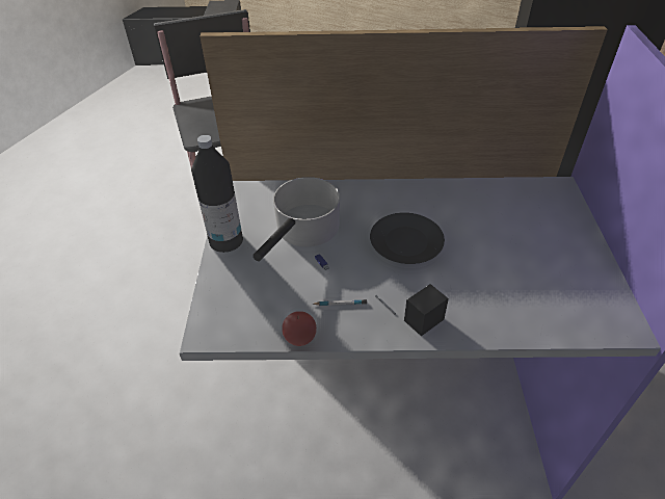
Q: Estimate the camera's range to the box at <425, 309>. [m] No need to be exact.
A: Depth: 1.1 m.
Q: Which has the larger depth value, the bottle at <216, 198> or the spot at pixel <193, 229>?
A: The farther one is the spot at pixel <193, 229>.
Q: Where along the depth axis is the pot at <303, 205>, counting from the camera? [m] No need to be exact.
A: 1.5 m from the camera.
